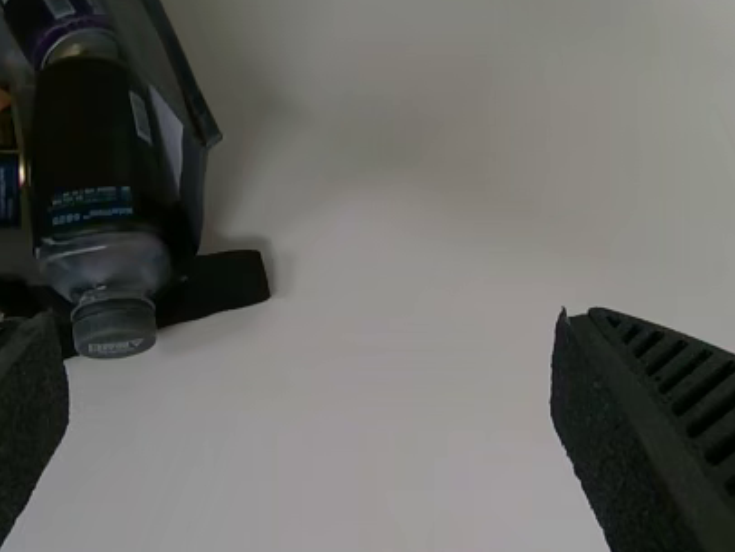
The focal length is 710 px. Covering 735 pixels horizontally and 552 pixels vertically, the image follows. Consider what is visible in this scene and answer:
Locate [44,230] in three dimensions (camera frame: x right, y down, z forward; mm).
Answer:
(-159, -22, 347)

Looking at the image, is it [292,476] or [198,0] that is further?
[198,0]

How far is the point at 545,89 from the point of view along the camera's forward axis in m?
0.413

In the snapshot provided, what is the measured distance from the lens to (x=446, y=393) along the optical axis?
1.196ft

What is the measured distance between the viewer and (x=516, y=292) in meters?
0.377

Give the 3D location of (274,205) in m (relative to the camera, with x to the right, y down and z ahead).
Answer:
(-0.054, -0.041, 0.412)

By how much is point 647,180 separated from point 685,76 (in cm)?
6.9

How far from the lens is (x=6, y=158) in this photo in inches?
14.74

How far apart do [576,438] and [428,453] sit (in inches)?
10.14

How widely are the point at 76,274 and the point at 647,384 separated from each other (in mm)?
313

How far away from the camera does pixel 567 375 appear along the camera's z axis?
0.363 feet

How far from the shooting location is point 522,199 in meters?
0.393

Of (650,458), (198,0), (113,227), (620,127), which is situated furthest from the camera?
(198,0)

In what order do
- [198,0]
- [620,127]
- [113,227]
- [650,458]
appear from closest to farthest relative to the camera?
[650,458] < [113,227] < [620,127] < [198,0]

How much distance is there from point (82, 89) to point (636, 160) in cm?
30.4

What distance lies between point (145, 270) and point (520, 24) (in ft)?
0.860

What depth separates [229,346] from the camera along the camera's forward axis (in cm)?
38.8

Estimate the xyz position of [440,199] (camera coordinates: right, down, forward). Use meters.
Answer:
(0.041, -0.042, 0.400)

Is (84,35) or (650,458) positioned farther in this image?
(84,35)

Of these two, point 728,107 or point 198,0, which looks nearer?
point 728,107

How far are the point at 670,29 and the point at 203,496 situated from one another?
0.370 m

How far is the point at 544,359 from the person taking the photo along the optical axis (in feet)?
1.193

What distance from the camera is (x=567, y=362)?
110 mm
